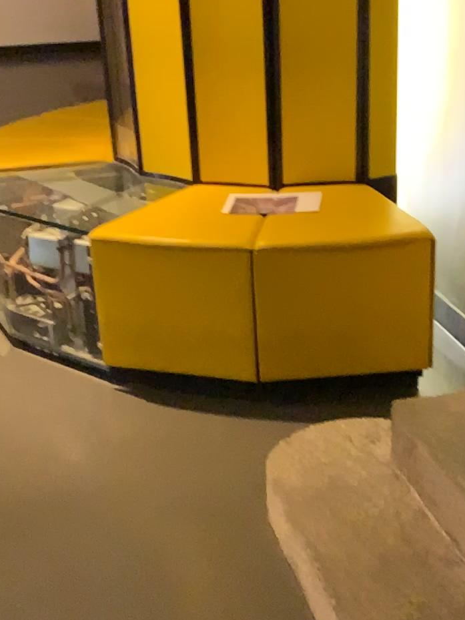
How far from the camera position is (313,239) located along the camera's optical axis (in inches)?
117

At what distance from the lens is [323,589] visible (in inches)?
81.3

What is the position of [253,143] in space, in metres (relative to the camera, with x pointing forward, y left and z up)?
(3.50, -0.07, 0.54)

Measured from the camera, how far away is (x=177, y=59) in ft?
11.6

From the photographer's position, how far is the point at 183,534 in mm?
2500

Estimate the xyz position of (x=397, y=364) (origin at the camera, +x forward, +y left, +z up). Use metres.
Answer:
(3.12, -0.49, -0.16)

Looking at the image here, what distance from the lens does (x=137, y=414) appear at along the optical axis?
123 inches

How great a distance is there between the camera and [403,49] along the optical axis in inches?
132

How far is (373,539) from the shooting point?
7.19 feet

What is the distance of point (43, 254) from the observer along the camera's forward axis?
352cm

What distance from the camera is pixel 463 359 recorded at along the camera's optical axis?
3390mm

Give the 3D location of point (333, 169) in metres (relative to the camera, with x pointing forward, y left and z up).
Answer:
(3.50, -0.33, 0.46)
